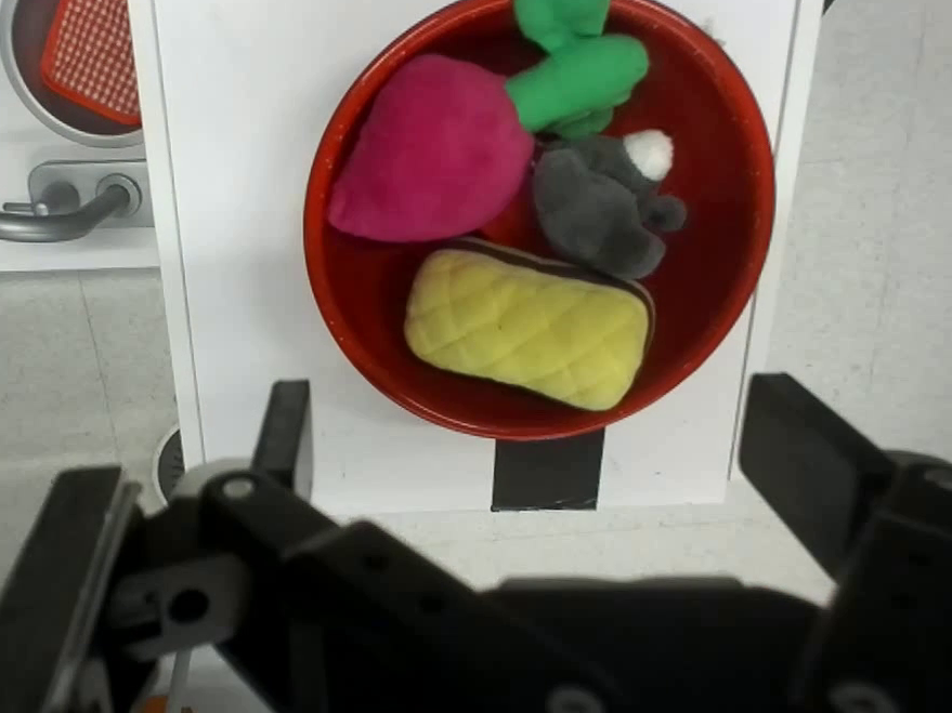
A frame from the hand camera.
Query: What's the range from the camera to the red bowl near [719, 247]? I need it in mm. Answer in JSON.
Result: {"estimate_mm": 282}
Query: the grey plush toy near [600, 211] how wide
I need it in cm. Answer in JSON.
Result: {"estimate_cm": 4.6}
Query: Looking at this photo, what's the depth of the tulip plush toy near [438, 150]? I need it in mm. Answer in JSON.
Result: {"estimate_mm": 254}
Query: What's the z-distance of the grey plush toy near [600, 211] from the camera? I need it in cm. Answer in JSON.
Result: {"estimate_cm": 26.7}
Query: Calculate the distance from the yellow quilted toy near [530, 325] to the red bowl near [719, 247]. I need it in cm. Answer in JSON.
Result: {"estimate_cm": 7.6}
